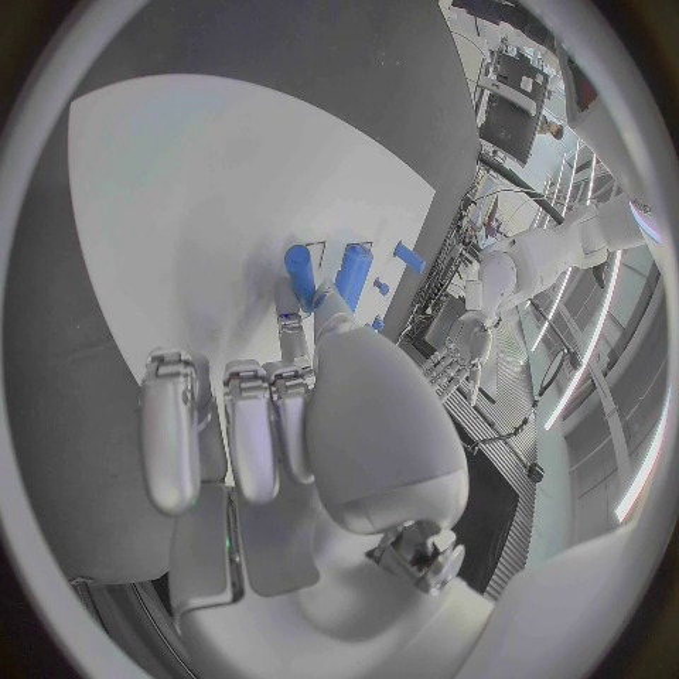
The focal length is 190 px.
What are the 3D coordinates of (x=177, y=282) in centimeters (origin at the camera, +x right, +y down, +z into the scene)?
(-7.9, -2.3, 7.6)

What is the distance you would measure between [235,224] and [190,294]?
39 mm

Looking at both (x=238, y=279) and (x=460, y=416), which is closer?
(x=238, y=279)

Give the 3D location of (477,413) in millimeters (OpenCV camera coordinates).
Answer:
(831, 345, 888)

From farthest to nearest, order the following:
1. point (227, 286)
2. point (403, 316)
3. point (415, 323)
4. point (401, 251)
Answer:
1. point (415, 323)
2. point (403, 316)
3. point (401, 251)
4. point (227, 286)

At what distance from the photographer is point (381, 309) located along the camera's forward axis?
34.2cm

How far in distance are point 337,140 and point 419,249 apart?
33.2cm

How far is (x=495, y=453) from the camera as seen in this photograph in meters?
0.89

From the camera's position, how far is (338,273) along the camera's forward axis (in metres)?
0.15

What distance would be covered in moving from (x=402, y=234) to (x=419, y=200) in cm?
5.4

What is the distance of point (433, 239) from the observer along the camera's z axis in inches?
17.07

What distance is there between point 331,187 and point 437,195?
298 mm

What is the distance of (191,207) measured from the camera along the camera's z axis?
0.213ft

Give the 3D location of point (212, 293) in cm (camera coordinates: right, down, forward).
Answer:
(-7.0, -2.1, 9.6)

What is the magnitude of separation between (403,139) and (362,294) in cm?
15.6

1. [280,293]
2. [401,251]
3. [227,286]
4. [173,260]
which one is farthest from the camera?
[401,251]

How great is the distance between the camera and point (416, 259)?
0.750ft

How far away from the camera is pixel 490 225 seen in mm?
767

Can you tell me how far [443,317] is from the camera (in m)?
0.91

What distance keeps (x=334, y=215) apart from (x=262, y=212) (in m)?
0.06

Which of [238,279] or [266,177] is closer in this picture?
[266,177]

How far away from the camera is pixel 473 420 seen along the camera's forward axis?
2.920 ft

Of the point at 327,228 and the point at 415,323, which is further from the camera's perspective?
the point at 415,323
